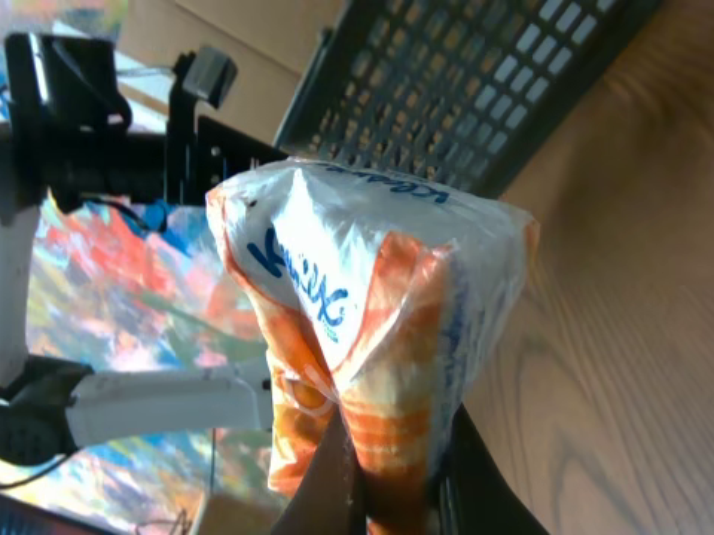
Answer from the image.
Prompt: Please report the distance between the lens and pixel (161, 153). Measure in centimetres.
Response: Estimated at 39.8 centimetres.

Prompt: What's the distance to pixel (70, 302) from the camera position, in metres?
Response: 1.172 metres.

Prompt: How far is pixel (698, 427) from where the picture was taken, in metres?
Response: Somewhere near 0.256 metres.

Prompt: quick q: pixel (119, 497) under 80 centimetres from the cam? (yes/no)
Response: no

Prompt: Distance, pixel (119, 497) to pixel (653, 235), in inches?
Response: ~69.3 inches

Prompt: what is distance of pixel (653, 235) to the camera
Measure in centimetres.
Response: Approximately 34.5 centimetres.

